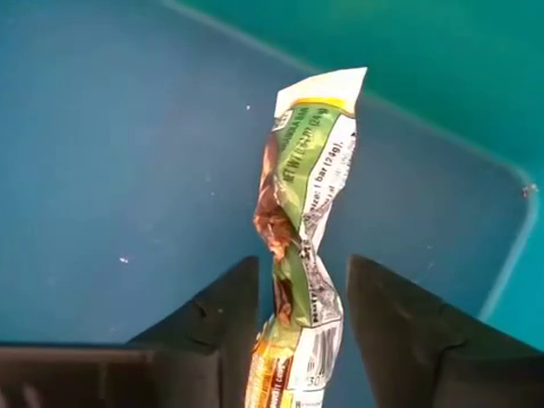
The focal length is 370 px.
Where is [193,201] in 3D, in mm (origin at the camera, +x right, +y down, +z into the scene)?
(-30, -1, 138)

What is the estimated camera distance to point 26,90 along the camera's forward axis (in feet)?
0.441

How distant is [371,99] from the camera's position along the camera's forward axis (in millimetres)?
142

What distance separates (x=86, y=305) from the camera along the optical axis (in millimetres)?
134

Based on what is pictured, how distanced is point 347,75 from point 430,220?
68 mm

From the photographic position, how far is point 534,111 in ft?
0.374

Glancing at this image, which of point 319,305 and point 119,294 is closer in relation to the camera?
point 319,305

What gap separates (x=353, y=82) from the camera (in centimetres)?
10.8

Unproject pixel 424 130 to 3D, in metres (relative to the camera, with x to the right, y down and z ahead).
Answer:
(0.058, -0.028, 0.143)

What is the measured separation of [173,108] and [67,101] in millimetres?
40

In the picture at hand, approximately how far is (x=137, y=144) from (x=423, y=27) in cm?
10.2

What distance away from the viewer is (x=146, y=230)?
5.37 inches

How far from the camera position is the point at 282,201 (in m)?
0.104

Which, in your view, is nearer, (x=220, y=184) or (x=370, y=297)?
(x=370, y=297)

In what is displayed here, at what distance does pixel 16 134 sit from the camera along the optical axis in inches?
5.27

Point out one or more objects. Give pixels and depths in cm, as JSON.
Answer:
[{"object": "red-green granola bar", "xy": [306, 170], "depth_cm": 10.3}]

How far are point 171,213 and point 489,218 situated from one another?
12.1 centimetres

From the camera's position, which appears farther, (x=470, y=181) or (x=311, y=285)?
(x=470, y=181)
